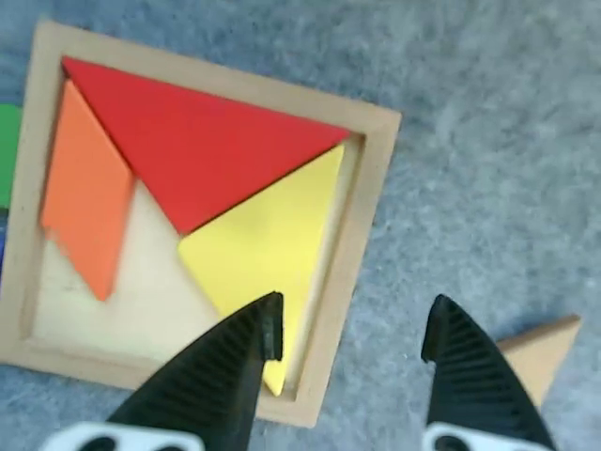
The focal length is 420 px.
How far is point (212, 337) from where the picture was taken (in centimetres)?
10.0

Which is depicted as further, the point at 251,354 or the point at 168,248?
the point at 168,248

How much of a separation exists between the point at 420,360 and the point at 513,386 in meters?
0.080

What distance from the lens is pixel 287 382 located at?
0.164 m

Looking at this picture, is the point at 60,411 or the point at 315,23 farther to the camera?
the point at 60,411

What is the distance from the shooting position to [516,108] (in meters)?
0.151

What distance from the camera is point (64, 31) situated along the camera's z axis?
0.136 m

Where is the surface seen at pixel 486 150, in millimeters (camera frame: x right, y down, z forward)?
(63, -27, 153)

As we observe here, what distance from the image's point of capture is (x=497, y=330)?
16.4 centimetres

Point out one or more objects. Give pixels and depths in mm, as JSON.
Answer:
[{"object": "red triangle", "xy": [198, 141], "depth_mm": 141}, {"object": "tray", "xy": [226, 86], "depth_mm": 139}, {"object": "orange parallelogram", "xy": [89, 201], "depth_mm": 144}, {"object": "tan triangle", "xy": [540, 352], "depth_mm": 157}, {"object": "yellow triangle", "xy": [268, 244], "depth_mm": 148}]

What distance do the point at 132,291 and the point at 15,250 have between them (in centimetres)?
4.1

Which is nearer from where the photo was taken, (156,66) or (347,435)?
(156,66)

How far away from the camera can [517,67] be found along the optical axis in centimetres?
14.9

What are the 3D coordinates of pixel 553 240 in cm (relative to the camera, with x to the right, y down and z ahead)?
(9.0, 0.5, 15.9)

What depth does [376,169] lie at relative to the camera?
0.145 meters

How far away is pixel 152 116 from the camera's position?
0.458 ft

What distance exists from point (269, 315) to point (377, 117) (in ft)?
0.247

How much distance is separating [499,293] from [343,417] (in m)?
0.078
